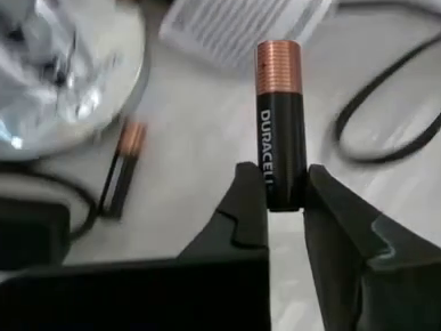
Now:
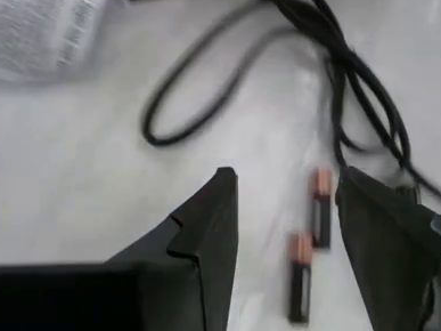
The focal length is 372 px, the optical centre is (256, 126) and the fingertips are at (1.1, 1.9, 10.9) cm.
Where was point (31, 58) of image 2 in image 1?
[244, 50]
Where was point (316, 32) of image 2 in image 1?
out of view
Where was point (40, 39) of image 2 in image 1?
[262, 31]
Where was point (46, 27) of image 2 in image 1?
[271, 21]
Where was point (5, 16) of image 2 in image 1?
[242, 6]
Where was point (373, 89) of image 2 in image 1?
out of view
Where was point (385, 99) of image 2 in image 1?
out of view
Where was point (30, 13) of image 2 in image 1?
[265, 5]
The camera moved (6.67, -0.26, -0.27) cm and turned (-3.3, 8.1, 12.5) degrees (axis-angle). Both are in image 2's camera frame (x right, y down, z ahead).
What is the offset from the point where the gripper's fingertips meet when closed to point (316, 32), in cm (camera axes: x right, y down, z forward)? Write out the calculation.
Same point in image 1: out of view, so can't triangulate
Depth by eye ≈ 22.3 cm
Right of the camera = (x − centre x) × depth / focal length = (316 − 256) × 22.3 / 372 = 3.6 cm
Down from the camera = (y − centre y) × depth / focal length = (32 − 126) × 22.3 / 372 = -5.6 cm
Offset = (right, down, depth) − fingertips = (3.6, -5.6, 22.3) − (1.1, 1.9, 10.9) = (2.5, -7.5, 11.4) cm
Between the fingers? no
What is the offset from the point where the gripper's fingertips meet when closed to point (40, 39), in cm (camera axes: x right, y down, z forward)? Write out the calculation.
Same point in image 1: (262, 31)
Lens distortion: small
With the camera's turn undone = (262, 31) rotated by (3.3, -8.1, -12.5) degrees = (185, 13)
Parallax in x = 185 − 40 = 145 px
Pixels from centre = 185 − 256 = -71 px
Depth = (focal length × move right − pixels from centre × move ahead) / parallax = (372 × 6.67 − (-71) × (-0.27)) / 145 = (2481.24 − 19.17) / 145 = 2462.07 / 145 = 17.0 cm
Right of the camera = (x − centre x) × depth / focal length = (40 − 256) × 17.0 / 372 = -9.9 cm
Down from the camera = (y − centre y) × depth / focal length = (39 − 126) × 17.0 / 372 = -4.0 cm
Offset = (right, down, depth) − fingertips = (-9.9, -4.0, 17.0) − (1.1, 1.9, 10.9) = (-11.0, -5.9, 6.1) cm
Between the fingers? no
